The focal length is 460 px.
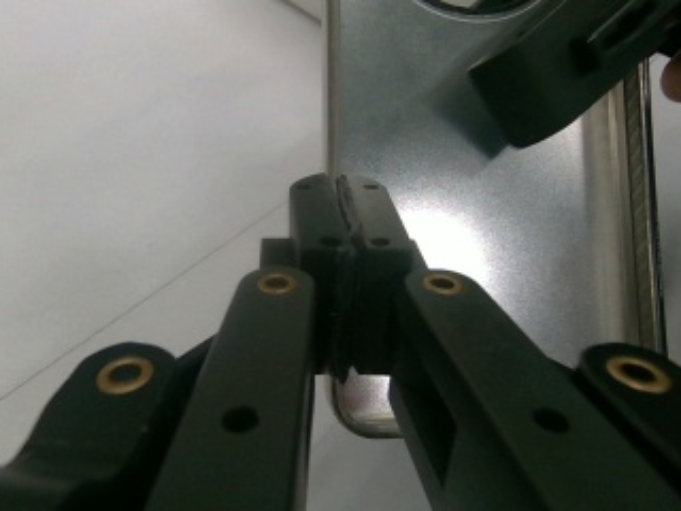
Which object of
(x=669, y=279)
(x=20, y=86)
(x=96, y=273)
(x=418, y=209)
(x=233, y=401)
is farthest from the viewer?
(x=669, y=279)

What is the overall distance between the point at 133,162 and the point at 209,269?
0.079m

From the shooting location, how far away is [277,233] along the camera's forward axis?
229mm

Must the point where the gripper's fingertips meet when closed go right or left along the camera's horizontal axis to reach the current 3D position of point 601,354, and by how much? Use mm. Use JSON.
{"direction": "right", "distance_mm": 41}

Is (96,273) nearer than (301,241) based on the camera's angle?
No

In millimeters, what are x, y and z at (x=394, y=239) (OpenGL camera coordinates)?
(10, 3, -89)

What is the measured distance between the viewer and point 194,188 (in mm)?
233

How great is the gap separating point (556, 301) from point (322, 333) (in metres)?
0.087

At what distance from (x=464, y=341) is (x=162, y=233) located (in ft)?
0.592

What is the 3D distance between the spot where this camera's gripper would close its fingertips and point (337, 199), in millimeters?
9

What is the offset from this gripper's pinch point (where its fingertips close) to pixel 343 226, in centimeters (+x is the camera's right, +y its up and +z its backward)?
(0.5, 0.1, 1.3)

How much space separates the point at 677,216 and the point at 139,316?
32.2 cm

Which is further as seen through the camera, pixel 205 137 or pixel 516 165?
pixel 205 137

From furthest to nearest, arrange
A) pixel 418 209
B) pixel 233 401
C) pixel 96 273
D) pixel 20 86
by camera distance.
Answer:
pixel 20 86 > pixel 96 273 > pixel 418 209 > pixel 233 401

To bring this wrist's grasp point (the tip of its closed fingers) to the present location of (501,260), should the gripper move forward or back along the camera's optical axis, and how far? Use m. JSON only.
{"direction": "forward", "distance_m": 0.036}

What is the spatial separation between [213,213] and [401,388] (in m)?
0.166

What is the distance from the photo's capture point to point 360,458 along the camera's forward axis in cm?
17.5

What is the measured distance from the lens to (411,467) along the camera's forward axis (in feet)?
0.582

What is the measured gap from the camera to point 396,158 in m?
0.144

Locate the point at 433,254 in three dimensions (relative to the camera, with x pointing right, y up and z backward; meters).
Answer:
(0.028, 0.000, -0.144)

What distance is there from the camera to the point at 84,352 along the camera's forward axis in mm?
173

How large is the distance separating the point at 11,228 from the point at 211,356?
0.190 meters

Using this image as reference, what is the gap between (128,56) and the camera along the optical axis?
28.5 cm

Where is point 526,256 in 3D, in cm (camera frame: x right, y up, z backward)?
(5.6, 0.0, -14.4)

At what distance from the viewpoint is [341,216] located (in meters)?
0.100

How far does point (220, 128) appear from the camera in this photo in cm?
26.4
